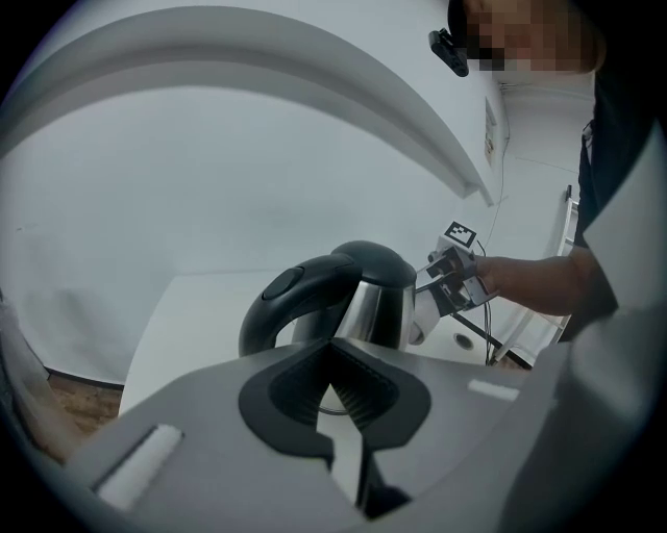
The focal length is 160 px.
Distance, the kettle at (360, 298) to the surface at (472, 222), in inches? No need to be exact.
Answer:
64 inches
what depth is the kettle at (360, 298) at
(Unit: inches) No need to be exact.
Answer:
5 inches
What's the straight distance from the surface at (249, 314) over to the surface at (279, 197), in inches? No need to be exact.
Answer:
16 inches
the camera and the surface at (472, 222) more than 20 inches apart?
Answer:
Yep
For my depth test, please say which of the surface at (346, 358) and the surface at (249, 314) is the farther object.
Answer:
The surface at (249, 314)
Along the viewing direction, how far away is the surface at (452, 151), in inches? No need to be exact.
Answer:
23 inches
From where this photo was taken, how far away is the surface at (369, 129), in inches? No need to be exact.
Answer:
18 inches
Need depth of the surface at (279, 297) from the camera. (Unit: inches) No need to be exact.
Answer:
4 inches
